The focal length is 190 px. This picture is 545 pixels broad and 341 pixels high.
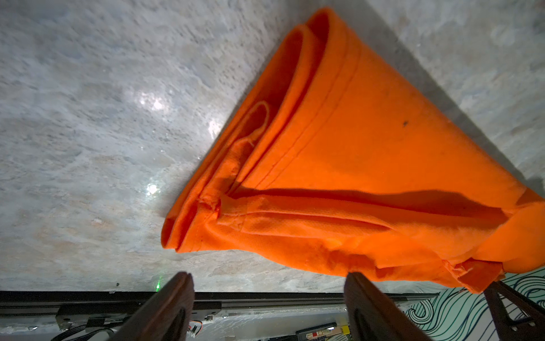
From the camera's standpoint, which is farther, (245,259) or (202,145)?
(245,259)

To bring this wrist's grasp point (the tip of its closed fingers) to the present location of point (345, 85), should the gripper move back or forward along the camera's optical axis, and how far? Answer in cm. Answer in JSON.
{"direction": "back", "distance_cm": 2.0}

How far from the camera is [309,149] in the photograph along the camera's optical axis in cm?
9.4

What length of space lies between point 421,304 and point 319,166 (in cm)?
90.4

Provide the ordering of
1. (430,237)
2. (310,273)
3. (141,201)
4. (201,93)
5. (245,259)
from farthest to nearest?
(310,273) → (245,259) → (430,237) → (141,201) → (201,93)

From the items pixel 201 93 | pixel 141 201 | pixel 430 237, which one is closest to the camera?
pixel 201 93

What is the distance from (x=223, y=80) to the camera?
0.266ft

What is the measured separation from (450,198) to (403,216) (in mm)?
46

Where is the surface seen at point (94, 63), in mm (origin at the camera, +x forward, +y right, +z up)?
(70, -64, 38)

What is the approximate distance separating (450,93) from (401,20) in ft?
0.18

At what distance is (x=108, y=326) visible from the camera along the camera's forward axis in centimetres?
24.2

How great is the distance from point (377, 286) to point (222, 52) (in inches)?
18.52

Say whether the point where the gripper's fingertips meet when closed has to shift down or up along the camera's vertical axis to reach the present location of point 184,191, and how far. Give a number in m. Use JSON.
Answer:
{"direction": "up", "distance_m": 0.040}

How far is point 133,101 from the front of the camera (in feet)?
0.27

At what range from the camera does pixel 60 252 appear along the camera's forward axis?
14.7cm

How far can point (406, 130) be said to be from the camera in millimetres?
98

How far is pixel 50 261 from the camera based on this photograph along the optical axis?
15.4 cm

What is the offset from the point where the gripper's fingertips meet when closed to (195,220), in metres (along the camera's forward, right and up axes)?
(0.021, -0.045, 0.024)

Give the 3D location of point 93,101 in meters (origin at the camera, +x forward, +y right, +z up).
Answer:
(0.079, -0.072, 0.028)

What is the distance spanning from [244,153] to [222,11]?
0.177 ft

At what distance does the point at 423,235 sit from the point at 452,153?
73mm

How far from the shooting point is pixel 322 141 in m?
0.09

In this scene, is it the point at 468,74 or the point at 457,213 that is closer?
the point at 468,74

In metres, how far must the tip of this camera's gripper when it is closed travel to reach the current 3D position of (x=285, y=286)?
0.23

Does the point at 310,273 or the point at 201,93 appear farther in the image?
the point at 310,273

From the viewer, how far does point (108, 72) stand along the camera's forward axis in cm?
7.3

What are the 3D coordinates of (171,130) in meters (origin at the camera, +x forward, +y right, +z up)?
(0.093, -0.047, 0.019)
